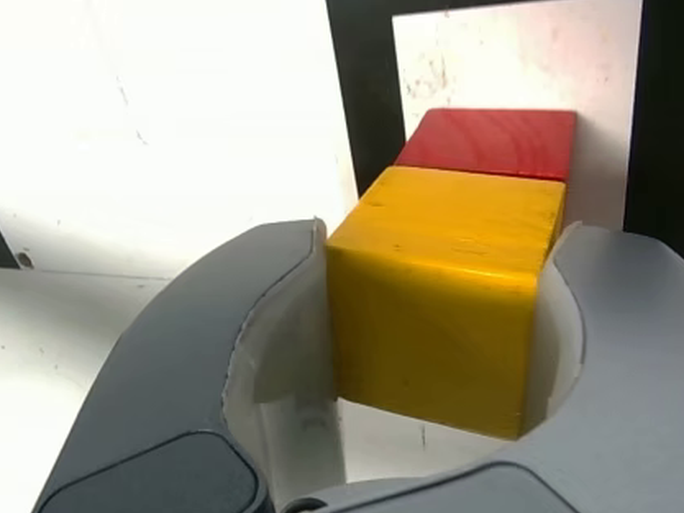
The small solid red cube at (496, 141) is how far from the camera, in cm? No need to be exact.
16 cm
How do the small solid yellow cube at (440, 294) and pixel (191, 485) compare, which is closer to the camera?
Pixel (191, 485)
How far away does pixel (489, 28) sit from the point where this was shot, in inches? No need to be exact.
7 in
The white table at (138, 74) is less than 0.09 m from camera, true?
Nope
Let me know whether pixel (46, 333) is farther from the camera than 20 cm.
Yep
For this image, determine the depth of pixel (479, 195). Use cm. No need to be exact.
13 cm
